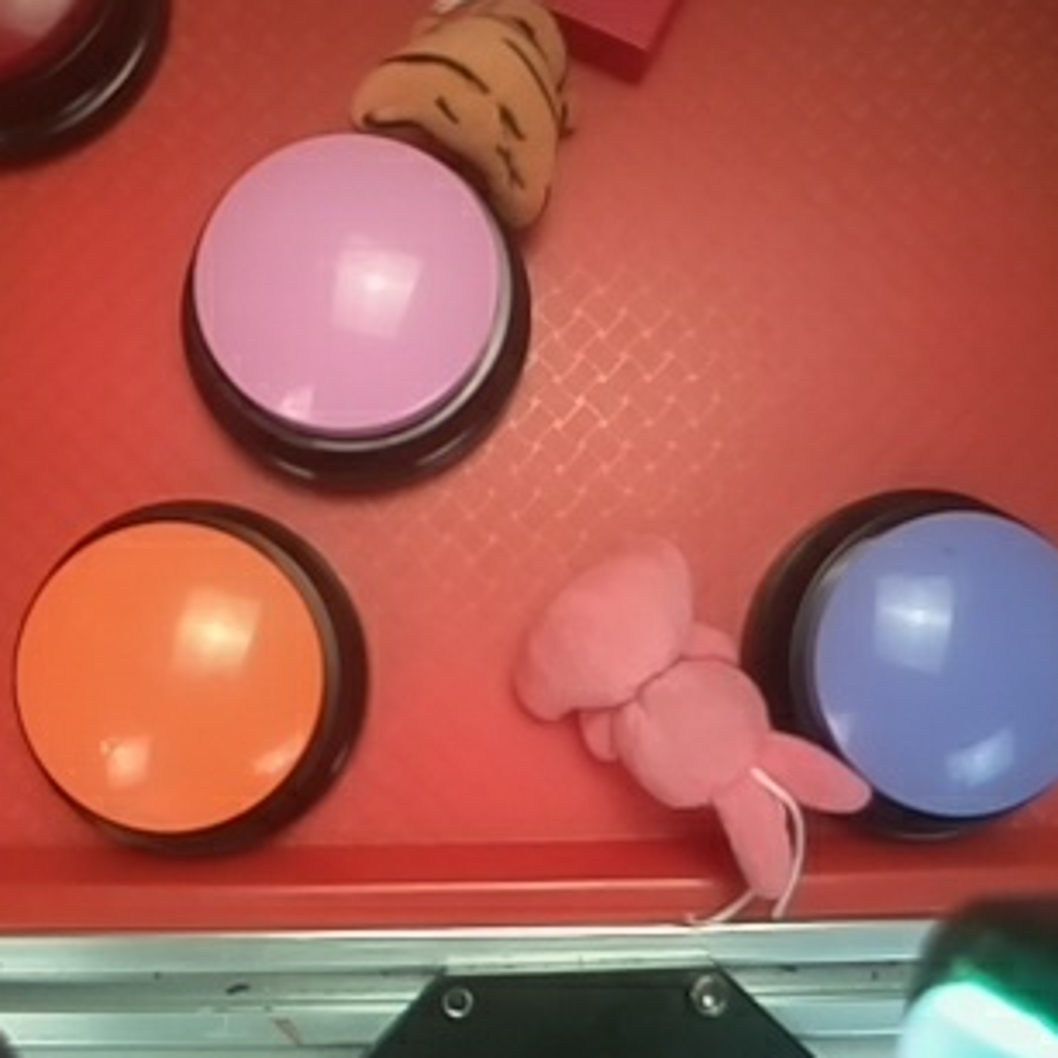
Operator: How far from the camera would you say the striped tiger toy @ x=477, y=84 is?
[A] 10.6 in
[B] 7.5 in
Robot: A
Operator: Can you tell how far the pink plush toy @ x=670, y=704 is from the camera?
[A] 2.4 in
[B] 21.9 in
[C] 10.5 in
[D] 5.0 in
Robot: C
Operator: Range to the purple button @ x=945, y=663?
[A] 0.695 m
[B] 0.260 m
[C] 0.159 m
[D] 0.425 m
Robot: B
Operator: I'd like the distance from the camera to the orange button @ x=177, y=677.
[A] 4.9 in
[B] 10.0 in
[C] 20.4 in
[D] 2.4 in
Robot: B
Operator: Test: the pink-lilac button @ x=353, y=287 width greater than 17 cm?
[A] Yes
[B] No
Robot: B
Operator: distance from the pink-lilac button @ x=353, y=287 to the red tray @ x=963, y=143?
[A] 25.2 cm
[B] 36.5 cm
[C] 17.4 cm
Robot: C
